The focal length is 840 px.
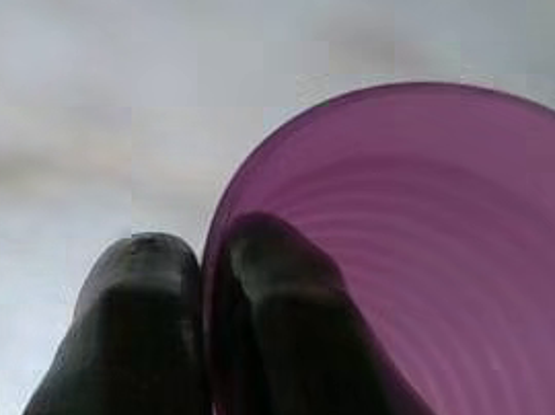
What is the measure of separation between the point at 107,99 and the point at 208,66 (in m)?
0.108

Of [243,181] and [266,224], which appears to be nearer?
[266,224]

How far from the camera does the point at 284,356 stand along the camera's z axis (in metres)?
0.069

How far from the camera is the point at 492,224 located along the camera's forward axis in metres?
0.149

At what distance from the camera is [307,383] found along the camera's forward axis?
0.217ft

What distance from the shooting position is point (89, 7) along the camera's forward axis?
85.8 cm

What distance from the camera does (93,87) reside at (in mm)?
838

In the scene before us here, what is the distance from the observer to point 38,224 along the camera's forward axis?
2.699 feet

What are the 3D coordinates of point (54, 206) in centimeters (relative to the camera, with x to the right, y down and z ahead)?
(-22.6, 0.0, 82.2)

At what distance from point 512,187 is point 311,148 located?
0.037m

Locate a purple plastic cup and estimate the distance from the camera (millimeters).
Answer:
[523, 368], 149 millimeters

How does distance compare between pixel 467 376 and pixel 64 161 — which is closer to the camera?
pixel 467 376

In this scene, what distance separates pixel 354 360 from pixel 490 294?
0.279 ft

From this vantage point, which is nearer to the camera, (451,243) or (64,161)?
(451,243)

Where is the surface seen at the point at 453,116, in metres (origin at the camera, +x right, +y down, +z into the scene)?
(0.028, -0.015, 0.142)

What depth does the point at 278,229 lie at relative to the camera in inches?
3.72

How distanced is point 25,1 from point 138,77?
172 millimetres

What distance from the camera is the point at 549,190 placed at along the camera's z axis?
0.483 feet
